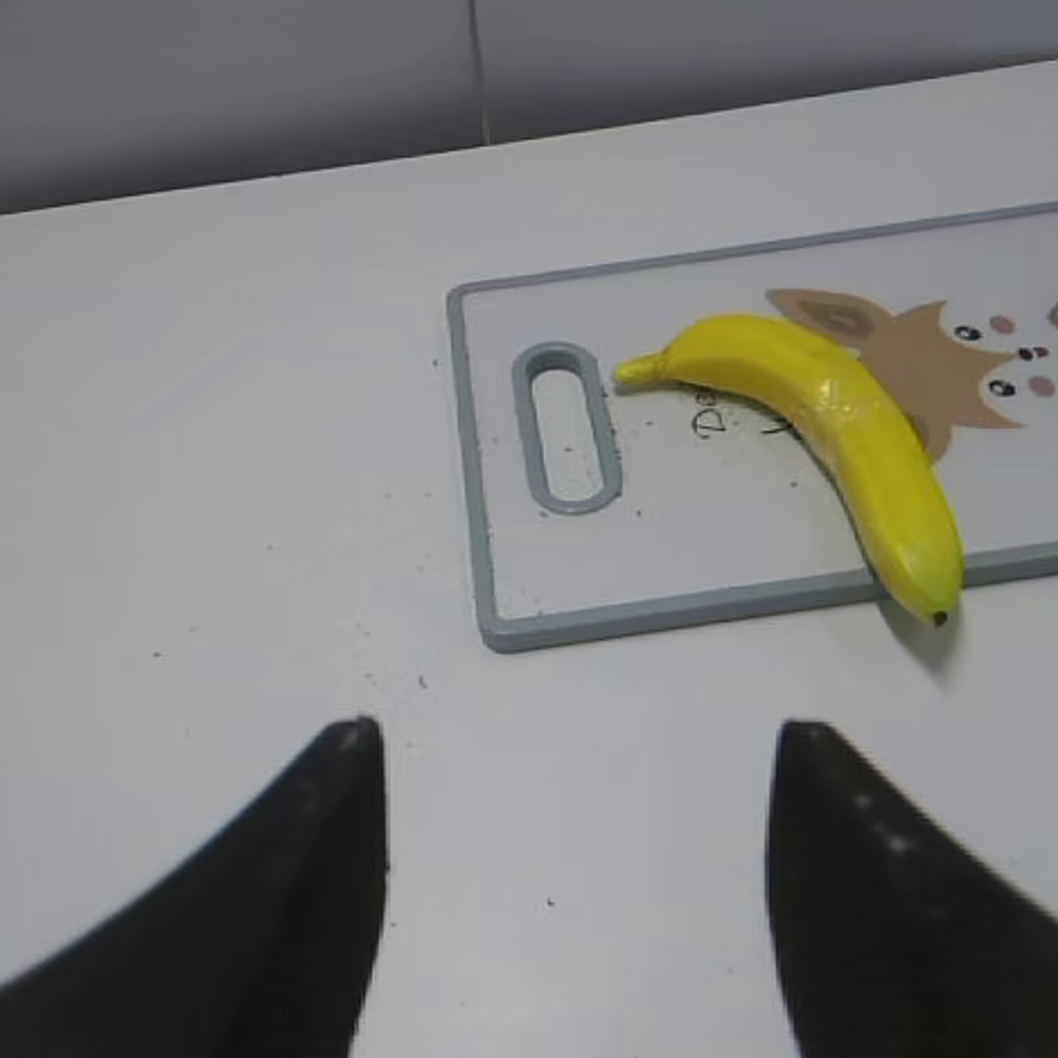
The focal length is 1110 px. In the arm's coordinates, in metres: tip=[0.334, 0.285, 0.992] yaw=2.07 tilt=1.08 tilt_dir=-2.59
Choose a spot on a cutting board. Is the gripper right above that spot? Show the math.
Cutting board: pixel (732, 596)
Spot straight below the gripper: below the image
Gap right in the image ~ 0.045 m
Gap up in the image ~ 0.201 m
Image right, in the arm's axes = (cos(yaw), sin(yaw)) = (cos(2.07), sin(2.07)) = (-0.479, 0.878)
Image up, in the arm's axes = (-sin(yaw), cos(yaw)) = (-0.878, -0.479)
Move = gap right * image right + gap up * image up = 0.045 * (-0.479, 0.878) + 0.201 * (-0.878, -0.479) = (-0.198, -0.057) m
New position = tip + move = (0.334, 0.285) + (-0.198, -0.057) = (0.136, 0.228) m
Distance to move = sqrt((-0.198)**2 + (-0.057)**2) = 0.206 m
Lined up (within 0.02 m)? 0.206 >= 0.02, so no
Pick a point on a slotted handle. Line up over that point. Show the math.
Slotted handle: pixel (569, 425)
Spot straight below the gripper: below the image
Gap right in the image ~ -0.019 m
Gap up in the image ~ 0.304 m
Image right, in the arm's axes = (cos(yaw), sin(yaw)) = (cos(2.07), sin(2.07)) = (-0.479, 0.878)
Image up, in the arm's axes = (-sin(yaw), cos(yaw)) = (-0.878, -0.479)
Move = gap right * image right + gap up * image up = -0.019 * (-0.479, 0.878) + 0.304 * (-0.878, -0.479) = (-0.258, -0.162) m
New position = tip + move = (0.334, 0.285) + (-0.258, -0.162) = (0.076, 0.123) m
Distance to move = sqrt((-0.258)**2 + (-0.162)**2) = 0.305 m
Lined up before the move (within 0.02 m)? 0.305 >= 0.02, so no
